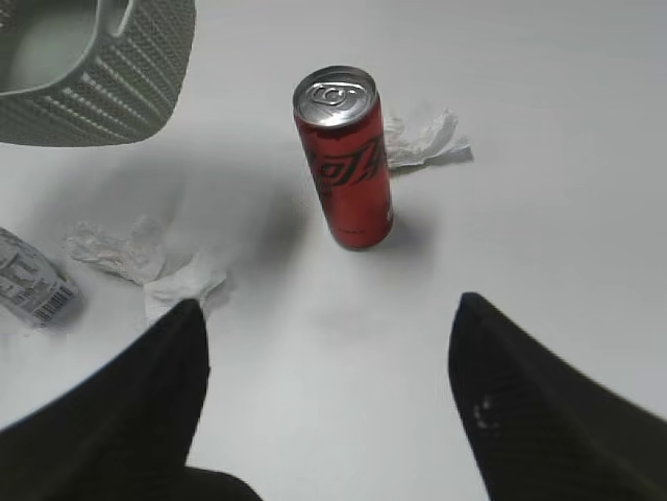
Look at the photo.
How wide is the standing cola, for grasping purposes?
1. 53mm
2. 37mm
1
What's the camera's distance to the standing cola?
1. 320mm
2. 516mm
1
